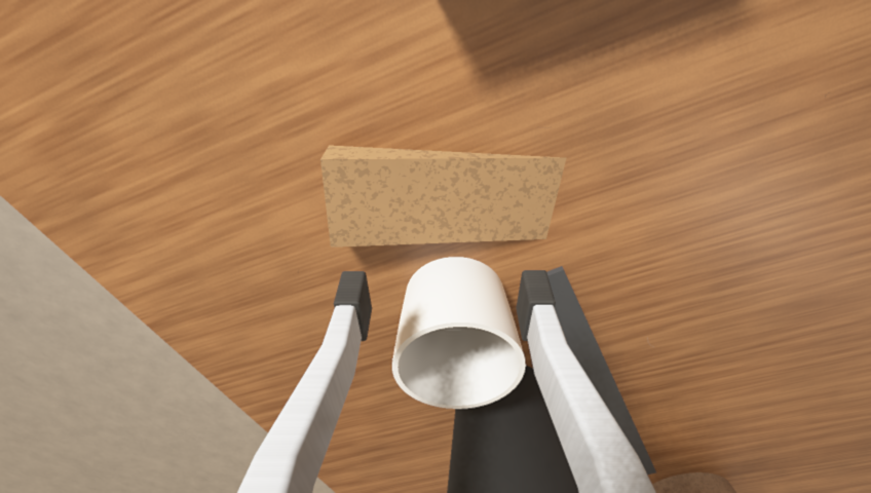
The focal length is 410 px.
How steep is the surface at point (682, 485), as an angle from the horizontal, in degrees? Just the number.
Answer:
82
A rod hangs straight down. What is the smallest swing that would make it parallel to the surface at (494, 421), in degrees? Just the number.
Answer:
7
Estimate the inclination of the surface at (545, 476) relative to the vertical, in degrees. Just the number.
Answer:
7
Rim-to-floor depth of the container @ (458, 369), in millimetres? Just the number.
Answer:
46
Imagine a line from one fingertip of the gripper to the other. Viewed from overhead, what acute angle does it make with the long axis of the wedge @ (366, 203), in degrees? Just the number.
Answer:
4
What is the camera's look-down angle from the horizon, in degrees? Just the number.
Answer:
55
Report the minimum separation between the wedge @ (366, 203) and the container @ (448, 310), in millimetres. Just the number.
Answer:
13
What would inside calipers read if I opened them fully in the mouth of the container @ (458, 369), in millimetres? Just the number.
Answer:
54
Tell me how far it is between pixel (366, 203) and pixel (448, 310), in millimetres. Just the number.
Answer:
58
